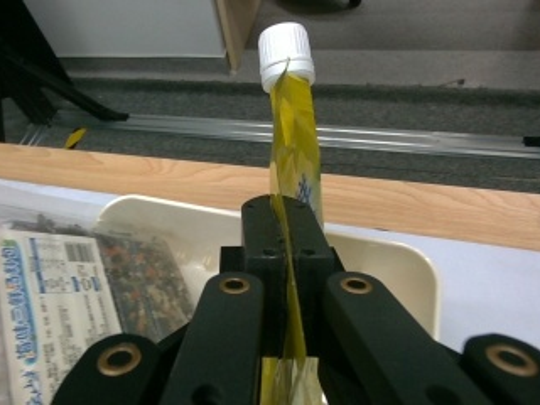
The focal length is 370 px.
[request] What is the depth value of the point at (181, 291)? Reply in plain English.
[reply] The camera is separated from the point at (181, 291) by 0.262 meters.
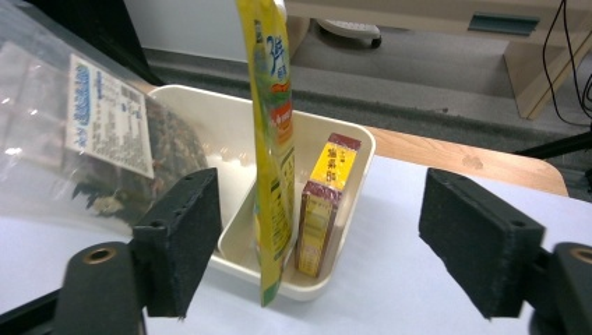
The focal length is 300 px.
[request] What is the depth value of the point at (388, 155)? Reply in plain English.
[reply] The camera is separated from the point at (388, 155) by 0.398 meters.
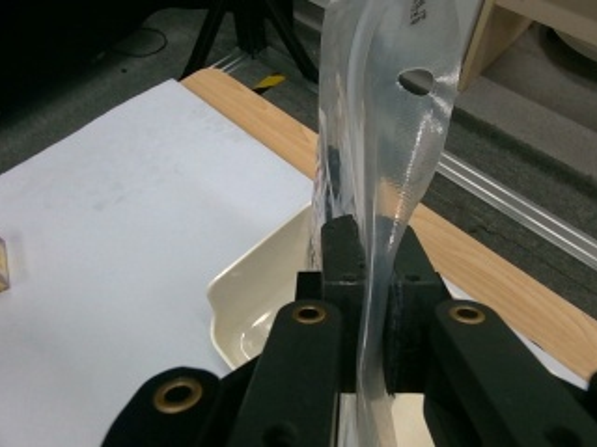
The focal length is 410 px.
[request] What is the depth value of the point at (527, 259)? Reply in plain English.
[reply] The camera is separated from the point at (527, 259) by 1.053 meters.
